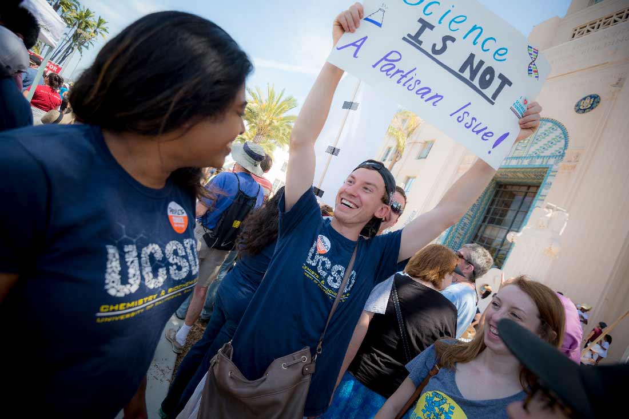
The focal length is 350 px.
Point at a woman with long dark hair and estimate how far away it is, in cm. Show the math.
Location: (227, 301)
Edges: (169, 417), (282, 186)
Apparent size = √((282 - 169)² + (417 - 186)²) = 257 px
Actual size ≈ 102.9 cm
Depth = focal length × actual size / apparent size = 350 × 102.9 / 257 = 140.1 cm
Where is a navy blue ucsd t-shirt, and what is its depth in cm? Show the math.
Location: (311, 297)
Edges: (257, 378), (338, 232)
Apparent size = √((338 - 257)² + (378 - 232)²) = 167 px
Actual size ≈ 52.0 cm
Depth = focal length × actual size / apparent size = 350 × 52.0 / 167 = 109.0 cm
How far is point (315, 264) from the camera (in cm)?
110.2
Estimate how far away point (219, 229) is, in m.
2.046
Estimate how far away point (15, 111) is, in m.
0.764
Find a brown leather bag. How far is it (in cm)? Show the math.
Location: (265, 388)
Edges: (198, 418), (355, 257)
Apparent size = √((355 - 198)² + (418 - 257)²) = 225 px
Actual size ≈ 62.3 cm
Depth = focal length × actual size / apparent size = 350 × 62.3 / 225 = 96.9 cm
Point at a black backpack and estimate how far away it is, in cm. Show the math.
Location: (231, 221)
Edges: (213, 248), (258, 184)
Apparent size = √((258 - 213)² + (248 - 184)²) = 78 px
Actual size ≈ 46.2 cm
Depth = focal length × actual size / apparent size = 350 × 46.2 / 78 = 207.3 cm
